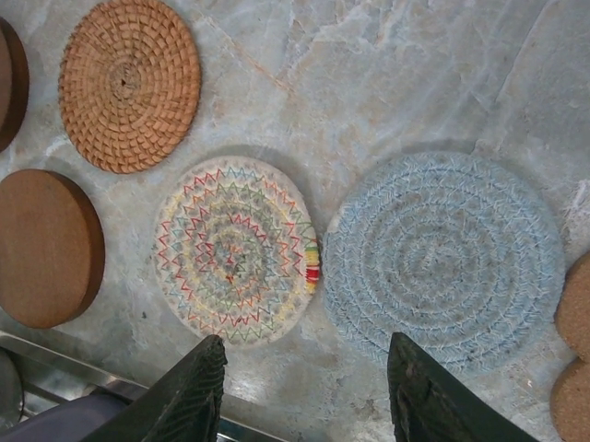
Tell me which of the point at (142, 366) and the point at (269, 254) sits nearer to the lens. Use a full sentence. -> In the depth comparison of the point at (142, 366) and the point at (269, 254), the closer one is the point at (269, 254).
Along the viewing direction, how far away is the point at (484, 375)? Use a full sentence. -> The depth of the point at (484, 375) is 16.5 centimetres.
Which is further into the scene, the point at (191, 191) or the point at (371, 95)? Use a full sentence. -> Ranking the point at (191, 191) and the point at (371, 95) by depth, the farther comes out as the point at (191, 191).
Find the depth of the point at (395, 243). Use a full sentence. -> The photo places the point at (395, 243) at a depth of 17.1 centimetres.
